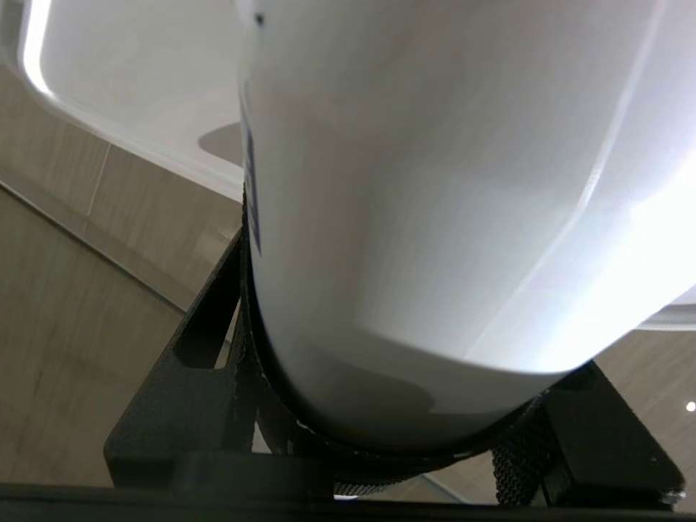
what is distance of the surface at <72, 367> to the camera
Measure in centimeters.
76.7 cm from the camera.
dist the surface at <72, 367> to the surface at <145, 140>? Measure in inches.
Looks like 26.2 in.
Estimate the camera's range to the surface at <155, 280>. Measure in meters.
The depth is 0.660 m.
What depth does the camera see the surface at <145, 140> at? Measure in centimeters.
Looks like 26.4 cm.
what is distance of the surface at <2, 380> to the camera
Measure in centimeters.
About 82.0 cm.
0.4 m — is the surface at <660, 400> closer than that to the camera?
no
